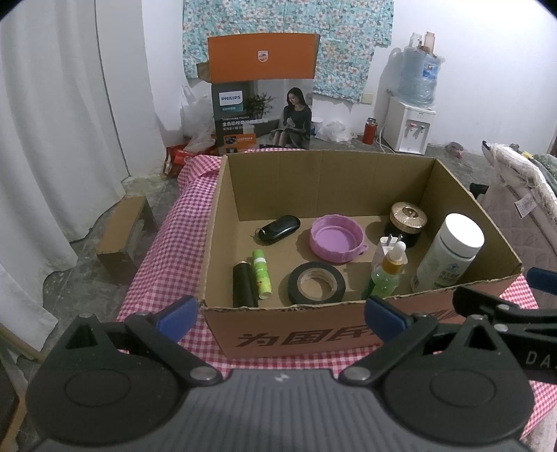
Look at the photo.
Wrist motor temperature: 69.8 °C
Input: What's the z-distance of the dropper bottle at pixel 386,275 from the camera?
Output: That's 24.2 centimeters.
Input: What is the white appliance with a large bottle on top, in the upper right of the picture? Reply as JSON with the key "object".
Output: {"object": "water dispenser"}
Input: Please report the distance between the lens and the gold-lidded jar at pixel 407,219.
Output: 33.5 centimeters.
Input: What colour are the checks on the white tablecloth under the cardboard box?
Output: The checks are red or pinkish-red.
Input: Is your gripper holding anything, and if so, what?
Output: My gripper doesn't appear to be holding anything.
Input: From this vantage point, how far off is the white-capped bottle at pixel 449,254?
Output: I'd estimate 22.4 centimeters.
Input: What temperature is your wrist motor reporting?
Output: 69.8 °C
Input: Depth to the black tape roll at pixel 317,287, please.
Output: Close to 30.2 centimeters.
